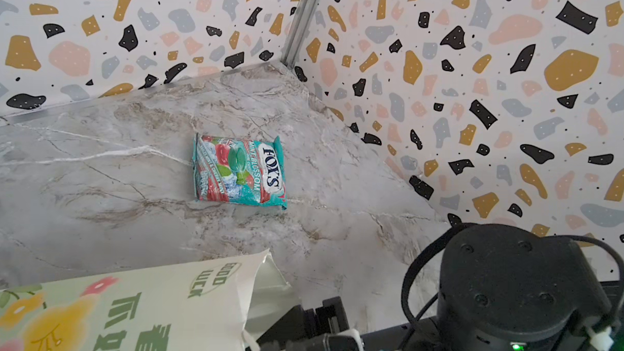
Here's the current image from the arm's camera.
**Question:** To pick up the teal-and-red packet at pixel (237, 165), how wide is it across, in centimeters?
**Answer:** 13.8 cm

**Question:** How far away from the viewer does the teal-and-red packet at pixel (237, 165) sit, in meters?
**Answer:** 0.530 m

